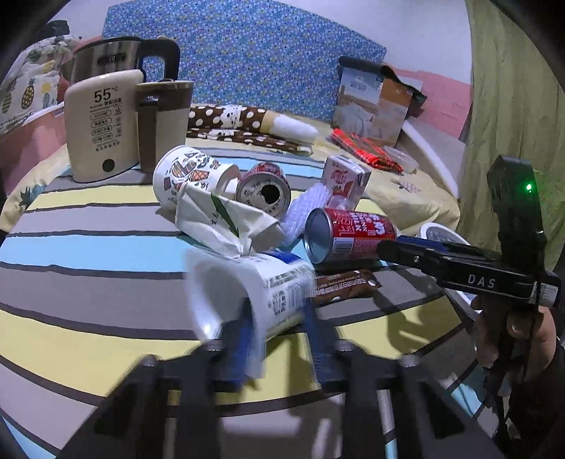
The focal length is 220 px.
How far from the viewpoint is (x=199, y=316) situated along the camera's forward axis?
137mm

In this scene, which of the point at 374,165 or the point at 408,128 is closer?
the point at 374,165

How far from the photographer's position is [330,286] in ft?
0.569

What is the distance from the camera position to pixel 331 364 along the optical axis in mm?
73

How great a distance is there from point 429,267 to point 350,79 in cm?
146.2

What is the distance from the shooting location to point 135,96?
0.193 meters

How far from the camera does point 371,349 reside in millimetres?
147

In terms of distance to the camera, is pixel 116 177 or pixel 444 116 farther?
pixel 444 116

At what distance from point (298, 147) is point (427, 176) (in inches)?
35.21

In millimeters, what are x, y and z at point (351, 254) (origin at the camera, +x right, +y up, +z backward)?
(64, -7, -186)

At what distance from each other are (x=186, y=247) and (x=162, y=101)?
19.4 centimetres

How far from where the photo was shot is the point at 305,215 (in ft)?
0.732

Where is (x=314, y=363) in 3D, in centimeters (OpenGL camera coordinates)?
(1.3, -4.4, -7.4)

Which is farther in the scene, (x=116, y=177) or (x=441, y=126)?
(x=441, y=126)

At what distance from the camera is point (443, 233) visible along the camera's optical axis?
36.8cm

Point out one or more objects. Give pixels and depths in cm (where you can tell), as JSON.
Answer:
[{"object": "kettle", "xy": [102, 127]}, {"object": "crumpled paper cup", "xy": [226, 222], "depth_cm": 16.6}, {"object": "white plastic cup", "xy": [247, 293]}, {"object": "printed cup", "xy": [187, 173], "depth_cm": 17.2}, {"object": "striped table", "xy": [88, 290]}]

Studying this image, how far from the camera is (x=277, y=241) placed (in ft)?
0.572

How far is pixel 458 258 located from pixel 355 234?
0.092 m
